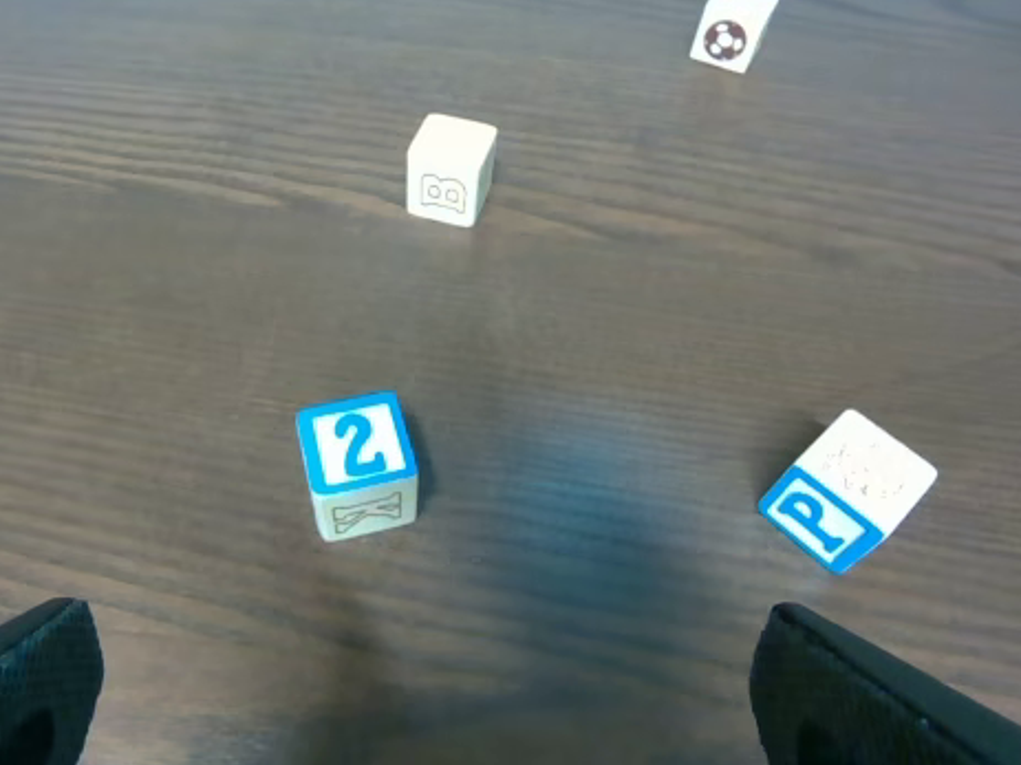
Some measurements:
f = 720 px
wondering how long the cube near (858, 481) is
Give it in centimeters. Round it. 4 cm
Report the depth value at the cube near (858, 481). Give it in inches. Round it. 8 in
